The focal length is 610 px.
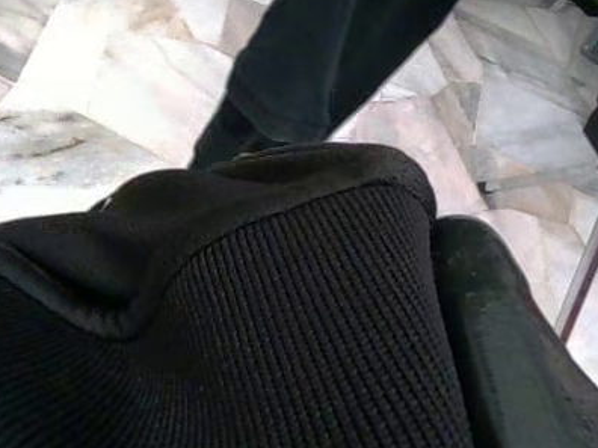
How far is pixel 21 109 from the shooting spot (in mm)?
997

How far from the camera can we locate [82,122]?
3.327ft

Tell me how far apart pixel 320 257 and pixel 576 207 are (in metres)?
1.318

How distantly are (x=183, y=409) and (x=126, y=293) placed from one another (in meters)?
0.023

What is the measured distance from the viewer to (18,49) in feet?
3.490

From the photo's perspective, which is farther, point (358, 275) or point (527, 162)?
point (527, 162)

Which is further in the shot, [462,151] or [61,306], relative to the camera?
[462,151]

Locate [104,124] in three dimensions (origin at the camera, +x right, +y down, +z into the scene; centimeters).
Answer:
(-32.1, -16.5, 102.6)

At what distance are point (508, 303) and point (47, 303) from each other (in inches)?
2.38

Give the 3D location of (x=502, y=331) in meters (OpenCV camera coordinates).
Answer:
(0.022, 0.012, 0.064)

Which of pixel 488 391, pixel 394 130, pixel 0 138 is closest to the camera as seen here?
pixel 488 391

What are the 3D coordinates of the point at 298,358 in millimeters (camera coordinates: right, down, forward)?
(0, 14, 62)

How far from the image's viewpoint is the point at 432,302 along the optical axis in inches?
2.54

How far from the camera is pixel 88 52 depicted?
3.624 ft

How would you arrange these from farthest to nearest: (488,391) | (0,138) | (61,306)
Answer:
(0,138) → (61,306) → (488,391)

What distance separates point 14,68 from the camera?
1.038 m

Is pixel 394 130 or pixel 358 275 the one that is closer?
pixel 358 275

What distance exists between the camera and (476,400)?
60 mm

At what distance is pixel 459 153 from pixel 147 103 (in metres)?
0.623

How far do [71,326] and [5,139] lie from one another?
0.982 meters

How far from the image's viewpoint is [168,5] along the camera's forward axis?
123.9 cm

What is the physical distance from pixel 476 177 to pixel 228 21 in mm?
600

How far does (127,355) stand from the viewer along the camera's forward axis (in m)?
0.076
